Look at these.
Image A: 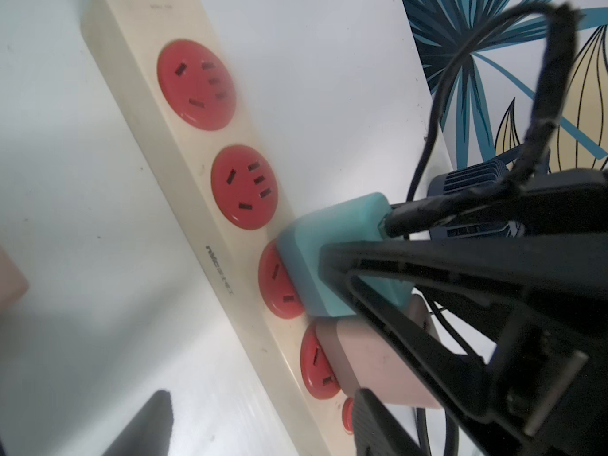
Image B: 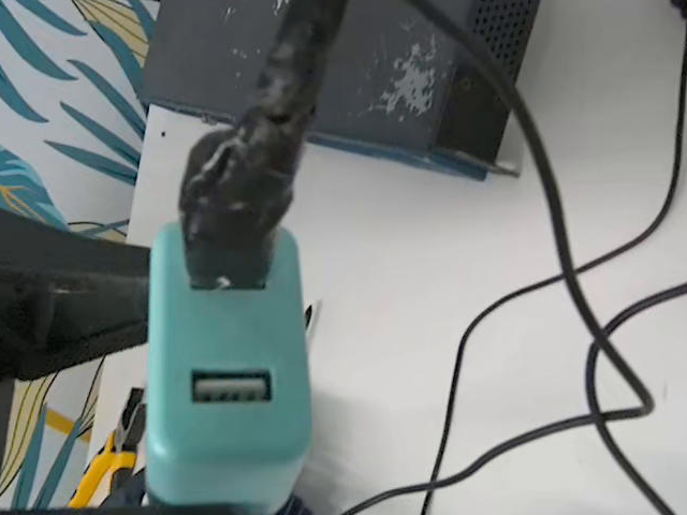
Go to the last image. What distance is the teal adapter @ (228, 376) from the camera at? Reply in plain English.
114 mm.

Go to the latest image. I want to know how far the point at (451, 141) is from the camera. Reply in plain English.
Maybe 363 mm.

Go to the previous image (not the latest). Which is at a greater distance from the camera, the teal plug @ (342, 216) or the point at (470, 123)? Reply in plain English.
Farther: the point at (470, 123)

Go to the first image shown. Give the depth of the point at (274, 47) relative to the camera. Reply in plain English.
Around 213 mm.

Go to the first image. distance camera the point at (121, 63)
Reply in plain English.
The camera is 112 mm from the point at (121, 63).

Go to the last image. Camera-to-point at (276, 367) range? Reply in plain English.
Looks like 114 mm.

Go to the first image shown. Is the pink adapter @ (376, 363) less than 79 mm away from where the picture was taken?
No

